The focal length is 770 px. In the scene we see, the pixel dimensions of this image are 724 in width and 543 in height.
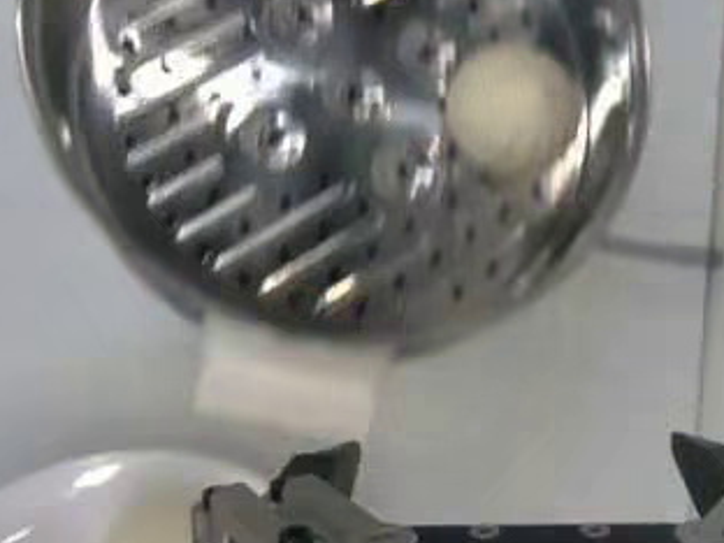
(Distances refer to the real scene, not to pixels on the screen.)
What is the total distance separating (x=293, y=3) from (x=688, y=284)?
14.44 inches

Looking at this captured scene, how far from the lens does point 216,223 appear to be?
1.369ft

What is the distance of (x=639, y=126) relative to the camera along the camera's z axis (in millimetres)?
365

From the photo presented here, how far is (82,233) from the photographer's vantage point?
22.03 inches

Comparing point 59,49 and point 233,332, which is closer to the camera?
point 233,332

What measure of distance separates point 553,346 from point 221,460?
24.8cm

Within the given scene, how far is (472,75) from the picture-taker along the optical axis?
1.347 ft

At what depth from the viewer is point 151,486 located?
51.1cm

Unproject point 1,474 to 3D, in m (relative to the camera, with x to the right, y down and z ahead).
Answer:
(-0.226, 0.130, 0.527)

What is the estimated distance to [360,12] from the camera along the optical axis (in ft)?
1.46

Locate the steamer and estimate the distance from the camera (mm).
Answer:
(319, 93), 434 mm

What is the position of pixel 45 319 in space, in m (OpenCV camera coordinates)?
(-0.207, 0.032, 0.547)

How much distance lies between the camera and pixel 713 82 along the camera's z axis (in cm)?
62.0

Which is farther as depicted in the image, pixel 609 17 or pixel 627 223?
pixel 627 223

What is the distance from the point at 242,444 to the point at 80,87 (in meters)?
0.25

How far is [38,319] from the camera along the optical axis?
54.7 cm

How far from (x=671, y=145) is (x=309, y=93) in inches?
13.06
